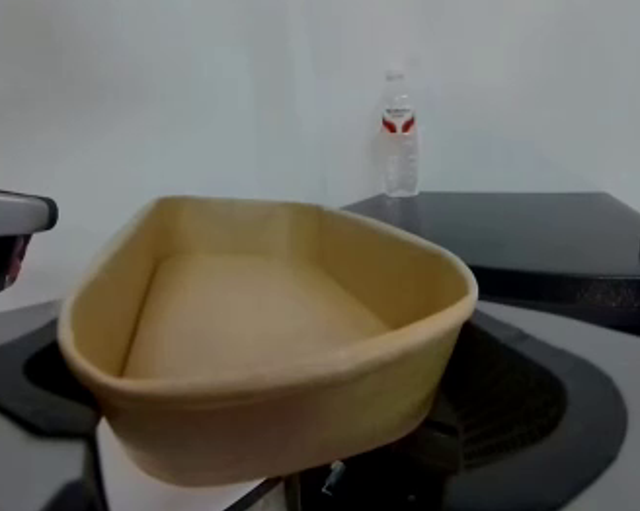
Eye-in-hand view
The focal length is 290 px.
Query: Distance from camera to pixel 248,180 minus distance to pixel 443,209: what is it?
Result: 0.310 meters
Query: Would you say pixel 395,49 sits under 0.3 meters away from the camera?
Result: no
Query: From where this photo was taken, how far away is pixel 61,104?
Result: 0.334 meters
Query: From the viewpoint of this shot, is pixel 441,18 under 0.19 meters away?
Result: no
Query: What's the distance to pixel 145,10 from the camera position?
Result: 0.383 meters
Query: Please tell me the depth of pixel 492,86 as seen from the camera.
Result: 0.409 meters
